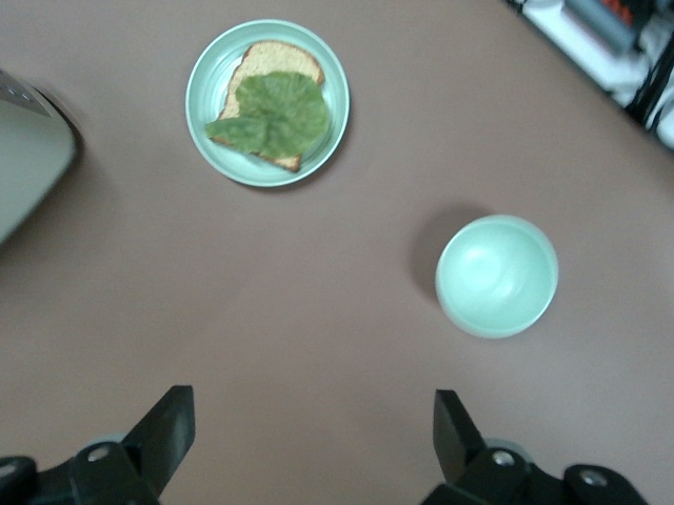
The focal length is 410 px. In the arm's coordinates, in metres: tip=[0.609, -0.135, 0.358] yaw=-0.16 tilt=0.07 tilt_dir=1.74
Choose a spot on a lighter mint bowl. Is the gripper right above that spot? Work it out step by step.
Lighter mint bowl: pixel (497, 274)
Where the gripper would land: (339, 298)
Offset right in the picture: about 0.198 m
Offset up in the picture: about 0.028 m
Picture right, in the arm's axes = (cos(yaw), sin(yaw)) = (cos(-0.16), sin(-0.16)) = (0.987, -0.159)
Picture up, in the arm's axes = (-sin(yaw), cos(yaw)) = (0.159, 0.987)
Move = offset right * picture right + offset up * picture up = 0.198 * (0.987, -0.159) + 0.028 * (0.159, 0.987) = (0.200, -0.004) m
New position = tip + move = (0.609, -0.135) + (0.200, -0.004) = (0.809, -0.139) m
Distance to move = sqrt(0.200^2 + (-0.004)^2) = 0.200 m
Lined up (within 0.02 m)? 0.200 >= 0.02, so no
